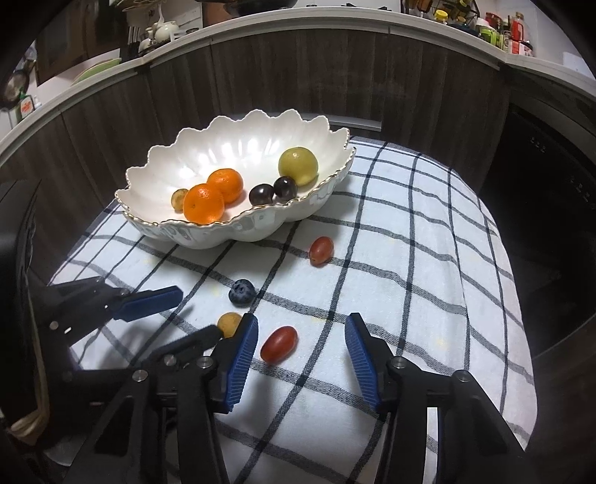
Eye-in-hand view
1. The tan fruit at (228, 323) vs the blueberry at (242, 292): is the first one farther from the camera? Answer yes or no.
No.
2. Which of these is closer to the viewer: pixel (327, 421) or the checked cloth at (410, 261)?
pixel (327, 421)
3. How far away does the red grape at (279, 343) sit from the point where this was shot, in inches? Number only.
5.6
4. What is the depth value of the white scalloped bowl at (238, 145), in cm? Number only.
32.9
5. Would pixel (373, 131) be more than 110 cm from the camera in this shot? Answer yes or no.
No.
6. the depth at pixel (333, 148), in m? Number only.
0.257
